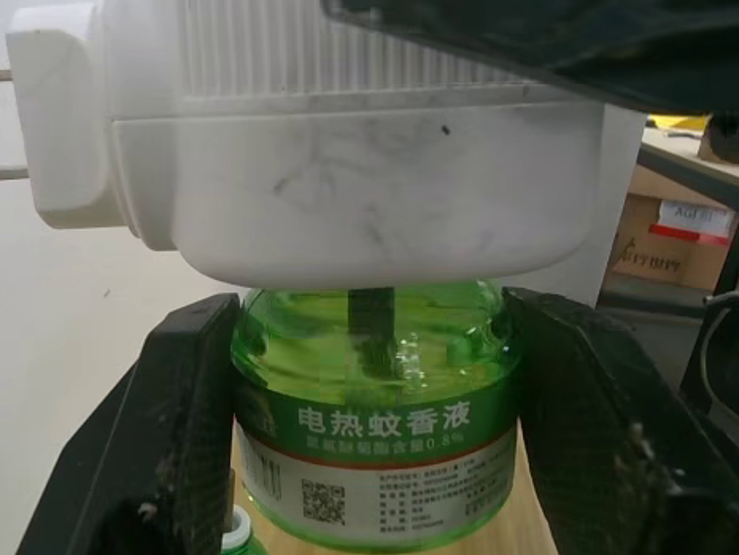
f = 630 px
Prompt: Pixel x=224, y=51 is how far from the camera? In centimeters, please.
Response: about 6cm

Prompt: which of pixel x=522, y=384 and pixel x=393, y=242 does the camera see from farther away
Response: pixel x=522, y=384

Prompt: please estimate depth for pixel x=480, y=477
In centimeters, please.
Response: about 8cm

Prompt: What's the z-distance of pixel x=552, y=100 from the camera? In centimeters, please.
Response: about 7cm

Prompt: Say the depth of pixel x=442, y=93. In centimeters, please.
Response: about 6cm

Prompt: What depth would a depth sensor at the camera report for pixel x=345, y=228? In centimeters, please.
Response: about 6cm

